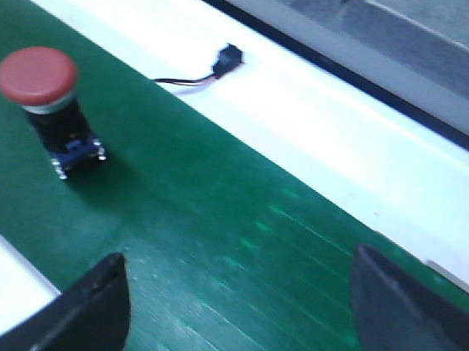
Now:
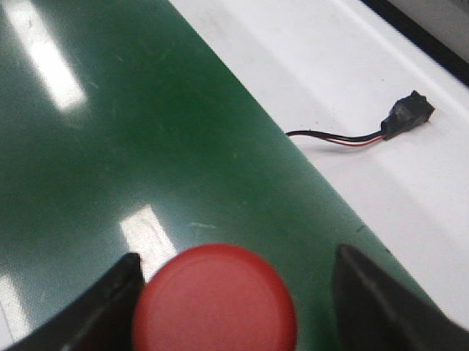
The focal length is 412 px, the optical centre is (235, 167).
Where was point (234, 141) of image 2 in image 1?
[104, 82]
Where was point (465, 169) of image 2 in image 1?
[271, 87]
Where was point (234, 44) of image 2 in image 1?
[93, 33]
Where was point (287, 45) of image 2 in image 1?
[135, 27]
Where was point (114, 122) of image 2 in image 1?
hidden
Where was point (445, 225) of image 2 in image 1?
[264, 122]
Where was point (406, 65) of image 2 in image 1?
[224, 29]
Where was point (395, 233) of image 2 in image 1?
[233, 133]
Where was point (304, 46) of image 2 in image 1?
[148, 26]
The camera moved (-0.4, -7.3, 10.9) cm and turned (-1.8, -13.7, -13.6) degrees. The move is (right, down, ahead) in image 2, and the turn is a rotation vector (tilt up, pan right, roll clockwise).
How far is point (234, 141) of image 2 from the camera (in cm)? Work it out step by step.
Same point in image 1: (104, 82)
Lens distortion: small
Corrected for the turn = (104, 82) rotated by (1.8, 13.7, 13.6) degrees = (229, 56)
Shift in y = 56 - 141 = -85 px
Pixels from centre = 56 - 167 = -111 px
Depth = (focal length * move down - pixels from centre * move ahead) / shift = (412 * (-7.3) - (-111) * 10.9) / (-85) = (-3007.6 - (-1209.9)) / (-85) = -1797.7 / (-85) = 21.1 cm
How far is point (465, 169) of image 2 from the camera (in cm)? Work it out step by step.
Same point in image 1: (271, 87)
Lens distortion: small
Corrected for the turn = (271, 87) rotated by (1.8, 13.7, 13.6) degrees = (395, 92)
Shift in y = 92 - 169 = -77 px
Pixels from centre = 92 - 167 = -75 px
Depth = (focal length * move down - pixels from centre * move ahead) / shift = (412 * (-7.3) - (-75) * 10.9) / (-77) = (-3007.6 - (-817.5)) / (-77) = -2190.1 / (-77) = 28.4 cm
